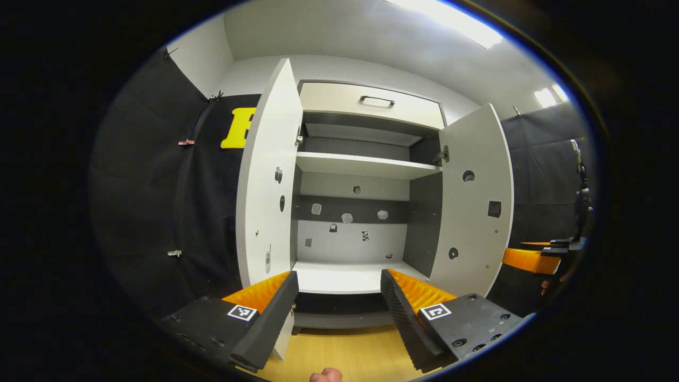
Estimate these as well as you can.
[request] From the camera's point of view, is the shoe cabinet located at (365,276) or the surface at (263,148) farther away?
[reply] The shoe cabinet located at (365,276)
[request] How far away from the viewer does the surface at (446,124) sit? Roughly is fine.
[reply] About 49 cm
[request] What's the distance to the surface at (370,193) from the camera position? Roughly is fine.
[reply] About 76 cm
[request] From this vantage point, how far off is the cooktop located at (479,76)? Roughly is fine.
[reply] Not in this picture
